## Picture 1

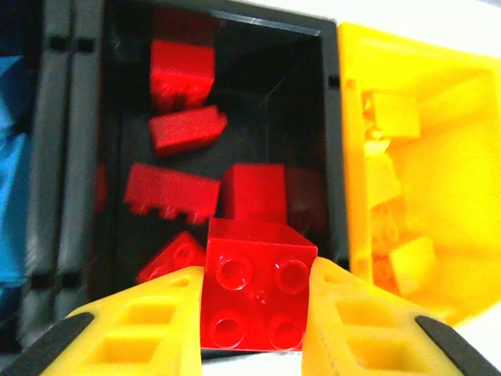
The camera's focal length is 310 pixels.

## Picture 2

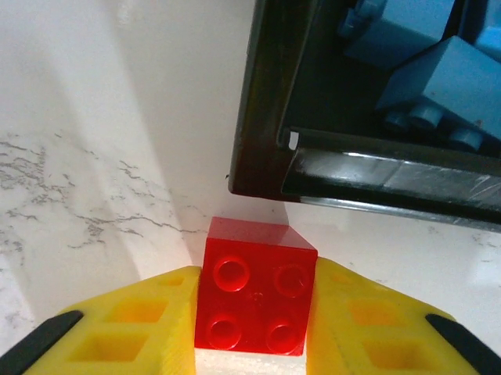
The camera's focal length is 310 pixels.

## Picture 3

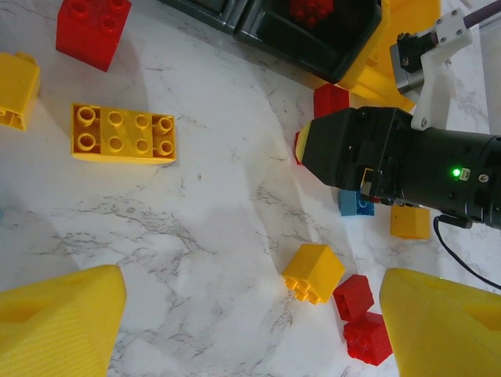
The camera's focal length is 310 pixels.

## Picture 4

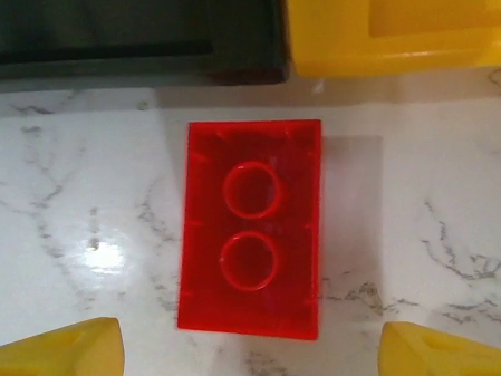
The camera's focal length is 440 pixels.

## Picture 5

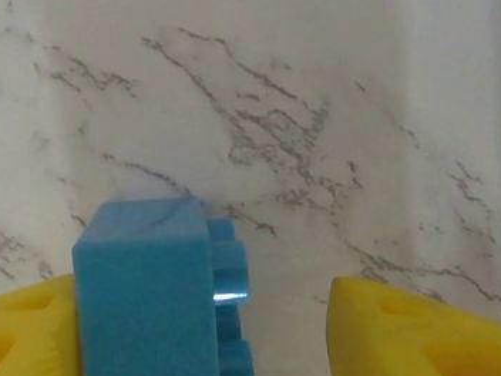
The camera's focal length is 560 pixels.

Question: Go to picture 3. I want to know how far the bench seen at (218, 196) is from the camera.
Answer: 24.7 cm.

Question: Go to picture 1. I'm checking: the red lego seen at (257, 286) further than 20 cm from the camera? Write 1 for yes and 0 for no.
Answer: 0

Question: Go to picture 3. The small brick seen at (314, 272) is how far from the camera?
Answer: Estimated at 25.2 cm.

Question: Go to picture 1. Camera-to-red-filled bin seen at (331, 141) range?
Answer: I'd estimate 14.6 cm.

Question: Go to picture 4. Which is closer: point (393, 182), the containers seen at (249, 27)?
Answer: The containers seen at (249, 27), it seems.

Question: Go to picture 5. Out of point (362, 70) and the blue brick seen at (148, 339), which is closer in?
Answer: The blue brick seen at (148, 339) is closer.

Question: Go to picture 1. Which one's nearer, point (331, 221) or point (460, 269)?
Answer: Closer: point (331, 221)

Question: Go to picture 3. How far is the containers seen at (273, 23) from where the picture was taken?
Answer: About 24.6 cm from the camera.

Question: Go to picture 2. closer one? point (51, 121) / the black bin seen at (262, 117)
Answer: I'd say the black bin seen at (262, 117).

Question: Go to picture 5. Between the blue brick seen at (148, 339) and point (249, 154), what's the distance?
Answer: Straight line: 4.3 cm.

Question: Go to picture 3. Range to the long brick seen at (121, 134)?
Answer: Close to 19.2 cm.

